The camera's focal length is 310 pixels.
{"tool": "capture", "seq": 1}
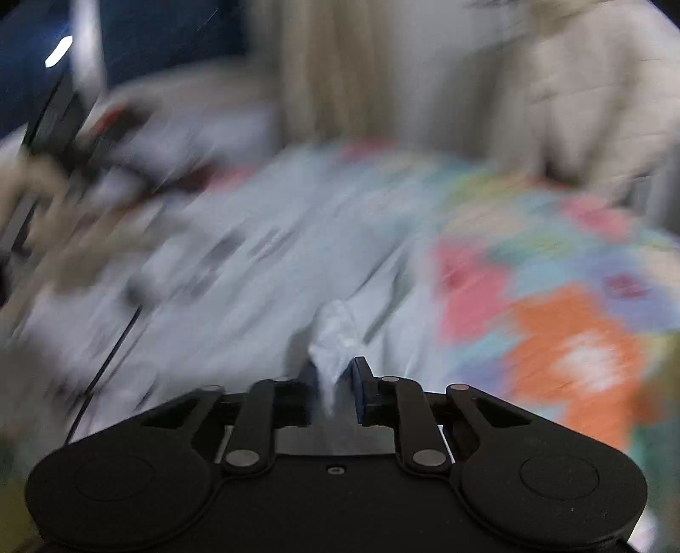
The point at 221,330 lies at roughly 28.4 centimeters from the camera.
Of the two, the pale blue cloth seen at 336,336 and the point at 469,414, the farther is the pale blue cloth seen at 336,336.
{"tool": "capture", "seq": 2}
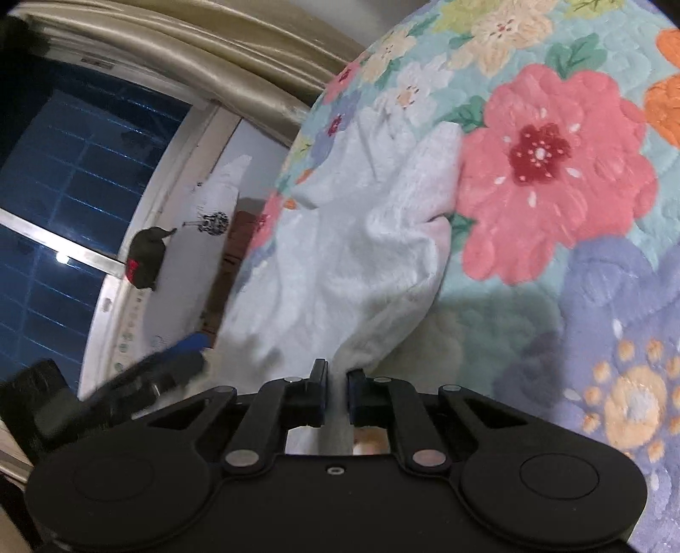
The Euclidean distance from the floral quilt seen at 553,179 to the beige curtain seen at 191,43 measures 102.9 centimeters.
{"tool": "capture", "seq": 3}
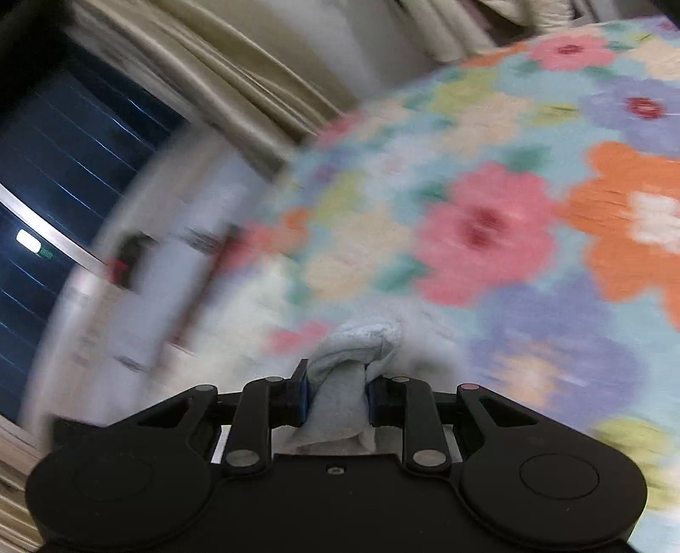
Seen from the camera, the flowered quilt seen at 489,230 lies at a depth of 25.6 centimeters.
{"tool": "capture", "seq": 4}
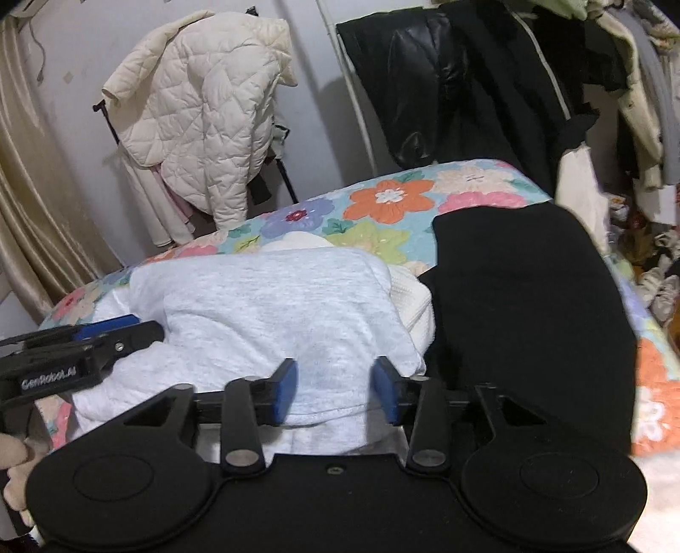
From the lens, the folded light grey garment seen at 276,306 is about 14.0 centimeters away.
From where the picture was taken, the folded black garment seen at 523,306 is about 19.4 centimeters away.
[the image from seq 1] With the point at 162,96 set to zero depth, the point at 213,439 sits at -70.8 centimeters.
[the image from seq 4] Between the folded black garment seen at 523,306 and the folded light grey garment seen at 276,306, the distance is 16.7 centimeters.
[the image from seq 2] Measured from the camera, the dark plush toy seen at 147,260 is 67.6 centimeters away.
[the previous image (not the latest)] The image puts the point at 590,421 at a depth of 12.7 centimeters.
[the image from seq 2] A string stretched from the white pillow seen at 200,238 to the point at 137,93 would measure 97.7 centimeters.
